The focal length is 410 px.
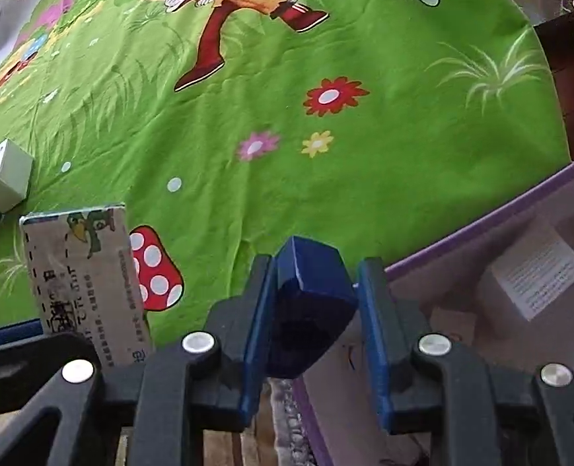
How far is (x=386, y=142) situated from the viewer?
197 millimetres

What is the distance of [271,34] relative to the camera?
0.864 ft

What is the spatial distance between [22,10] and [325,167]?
2.079 feet

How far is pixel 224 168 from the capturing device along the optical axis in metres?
0.229

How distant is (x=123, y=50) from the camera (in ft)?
1.085

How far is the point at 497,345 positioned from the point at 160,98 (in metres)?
0.281

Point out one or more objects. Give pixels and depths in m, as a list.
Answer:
- carton (81, 272): 0.104 m
- striped cushion (248, 462): 0.151 m
- open purple storage box (531, 212): 0.162 m
- white box (5, 183): 0.273 m
- small dark blue box (313, 277): 0.112 m
- green cartoon cloth (313, 47): 0.242 m

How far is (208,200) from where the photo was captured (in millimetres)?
224

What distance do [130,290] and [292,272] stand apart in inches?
1.86

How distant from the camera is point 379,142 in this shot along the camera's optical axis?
198mm

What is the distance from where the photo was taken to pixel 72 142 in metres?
0.298

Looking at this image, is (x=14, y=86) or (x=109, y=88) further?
(x=14, y=86)

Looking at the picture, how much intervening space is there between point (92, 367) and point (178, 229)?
153 millimetres

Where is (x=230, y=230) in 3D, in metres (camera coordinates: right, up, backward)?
(-0.029, 0.001, -0.211)

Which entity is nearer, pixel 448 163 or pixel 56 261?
pixel 56 261

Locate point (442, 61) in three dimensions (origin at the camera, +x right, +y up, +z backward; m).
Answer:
(0.084, 0.091, -0.193)

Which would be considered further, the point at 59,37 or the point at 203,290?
the point at 59,37

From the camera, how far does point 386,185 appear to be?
189mm
